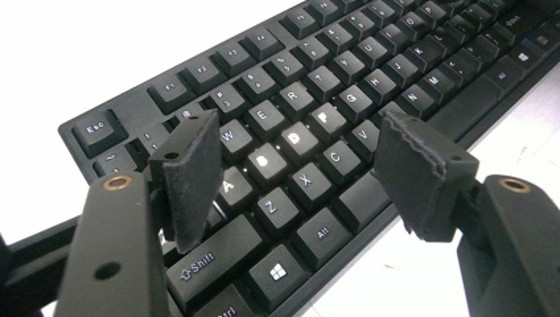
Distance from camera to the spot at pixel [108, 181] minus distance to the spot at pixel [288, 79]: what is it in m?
-0.075 meters
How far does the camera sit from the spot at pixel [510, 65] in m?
0.165 meters
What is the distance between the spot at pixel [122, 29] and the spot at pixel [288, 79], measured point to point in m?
0.118 meters
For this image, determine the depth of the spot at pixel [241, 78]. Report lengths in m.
0.145 meters
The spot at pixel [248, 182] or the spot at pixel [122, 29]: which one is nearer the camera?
the spot at pixel [248, 182]
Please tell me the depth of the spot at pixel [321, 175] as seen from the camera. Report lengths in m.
0.127 meters
